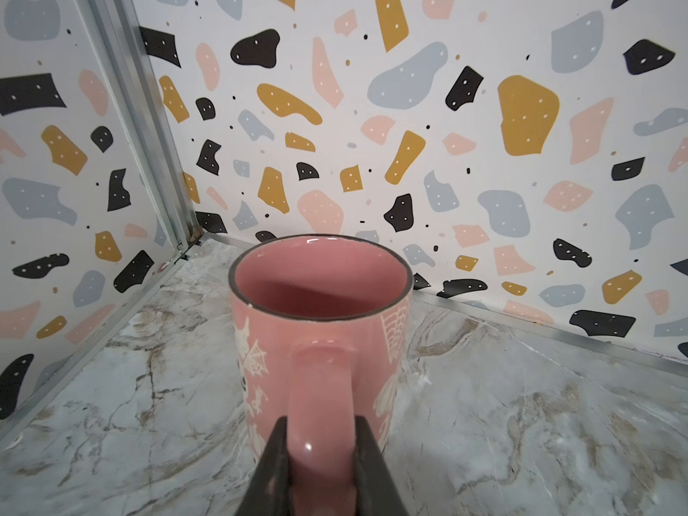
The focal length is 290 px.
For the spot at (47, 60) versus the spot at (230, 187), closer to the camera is the spot at (47, 60).
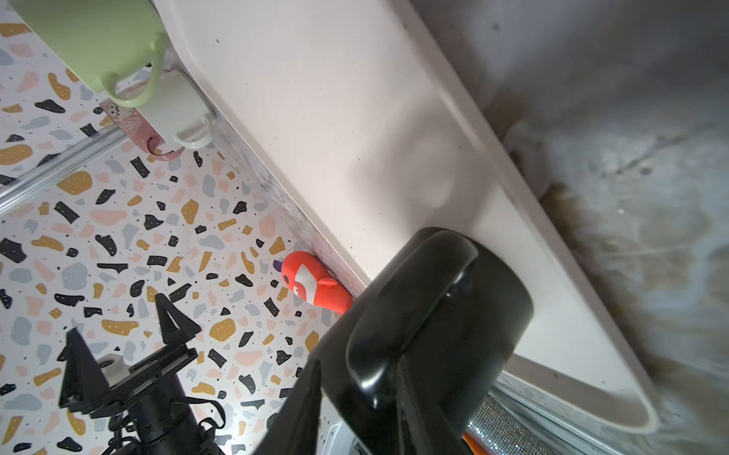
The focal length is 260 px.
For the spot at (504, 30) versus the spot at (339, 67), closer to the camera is the spot at (504, 30).
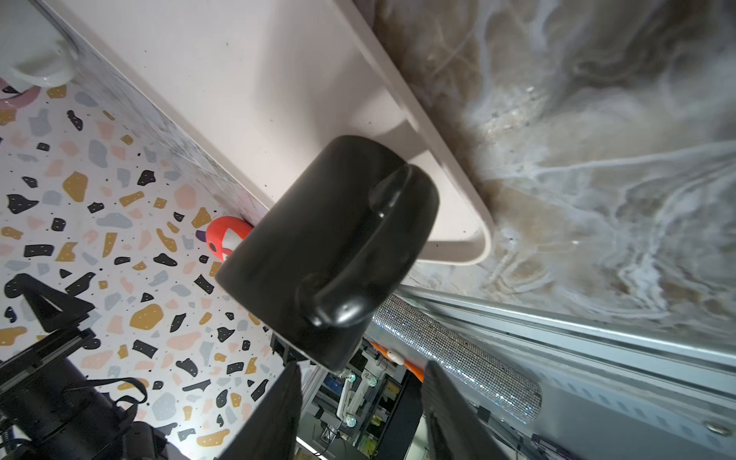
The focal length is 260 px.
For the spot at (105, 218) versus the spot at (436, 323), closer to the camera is the spot at (436, 323).
